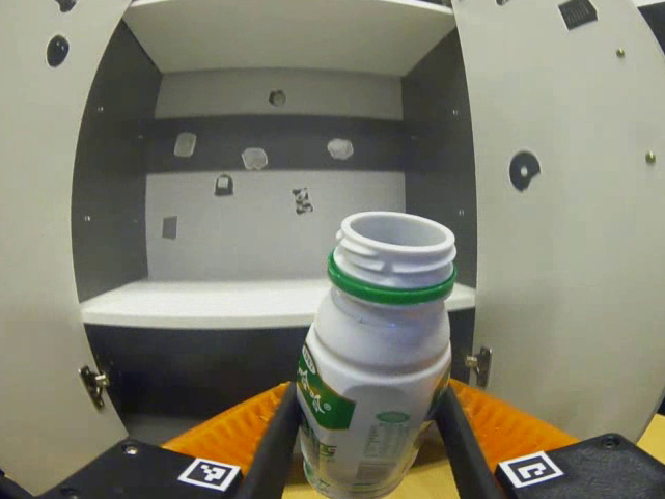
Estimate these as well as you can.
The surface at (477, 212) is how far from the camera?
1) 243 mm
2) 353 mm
2) 353 mm
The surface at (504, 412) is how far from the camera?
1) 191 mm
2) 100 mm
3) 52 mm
2) 100 mm
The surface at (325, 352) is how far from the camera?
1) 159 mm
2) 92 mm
2) 92 mm
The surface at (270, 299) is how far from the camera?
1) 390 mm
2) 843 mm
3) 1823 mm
1) 390 mm
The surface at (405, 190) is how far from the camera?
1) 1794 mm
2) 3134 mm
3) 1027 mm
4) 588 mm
4) 588 mm
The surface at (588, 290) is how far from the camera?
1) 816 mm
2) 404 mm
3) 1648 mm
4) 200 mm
4) 200 mm
